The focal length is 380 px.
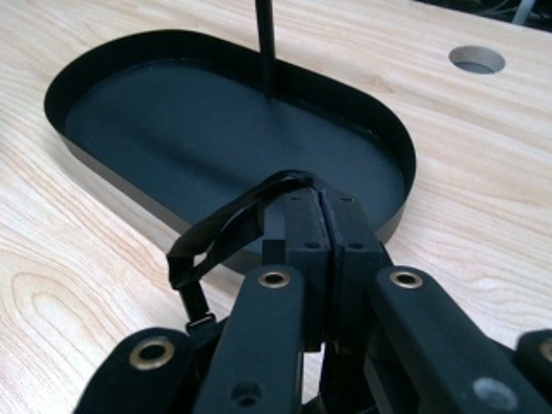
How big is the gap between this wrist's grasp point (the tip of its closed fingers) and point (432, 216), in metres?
0.149

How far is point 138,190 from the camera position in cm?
22.5

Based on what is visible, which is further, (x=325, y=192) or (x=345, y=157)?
(x=345, y=157)

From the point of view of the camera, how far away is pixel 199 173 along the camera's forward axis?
26.8cm

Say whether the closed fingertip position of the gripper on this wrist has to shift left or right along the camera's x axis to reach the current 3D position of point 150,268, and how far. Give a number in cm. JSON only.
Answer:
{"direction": "left", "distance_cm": 8.6}

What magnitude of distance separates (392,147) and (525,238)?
10.0 cm

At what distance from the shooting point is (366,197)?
9.59 inches

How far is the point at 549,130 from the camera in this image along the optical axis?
0.276 metres

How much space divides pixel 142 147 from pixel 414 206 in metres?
0.203

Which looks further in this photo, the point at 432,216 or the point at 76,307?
the point at 432,216

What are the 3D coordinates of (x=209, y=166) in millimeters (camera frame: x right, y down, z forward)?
(-47, -29, 271)

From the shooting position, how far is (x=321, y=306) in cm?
8.1

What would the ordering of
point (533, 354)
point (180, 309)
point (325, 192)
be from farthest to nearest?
point (180, 309) → point (325, 192) → point (533, 354)

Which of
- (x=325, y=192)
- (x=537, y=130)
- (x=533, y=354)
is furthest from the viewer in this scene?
(x=537, y=130)

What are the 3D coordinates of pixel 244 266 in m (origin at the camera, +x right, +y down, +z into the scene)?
(-0.017, 0.033, 0.207)

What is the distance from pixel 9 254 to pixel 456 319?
0.868 ft

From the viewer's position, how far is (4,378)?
0.190 m

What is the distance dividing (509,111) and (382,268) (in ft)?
0.936

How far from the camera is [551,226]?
0.733 ft

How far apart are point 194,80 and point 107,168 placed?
5.48 inches

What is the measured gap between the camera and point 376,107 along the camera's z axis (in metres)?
0.260

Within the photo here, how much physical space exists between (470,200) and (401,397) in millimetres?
207

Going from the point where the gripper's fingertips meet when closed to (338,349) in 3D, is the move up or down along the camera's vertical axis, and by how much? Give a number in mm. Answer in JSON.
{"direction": "down", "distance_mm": 25}

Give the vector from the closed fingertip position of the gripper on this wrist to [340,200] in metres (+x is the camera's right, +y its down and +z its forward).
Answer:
(0.005, -0.008, -0.011)

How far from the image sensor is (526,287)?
20.1 cm

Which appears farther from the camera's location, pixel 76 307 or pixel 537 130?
pixel 537 130

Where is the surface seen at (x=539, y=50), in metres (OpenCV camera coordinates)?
(0.248, -0.148, 0.344)
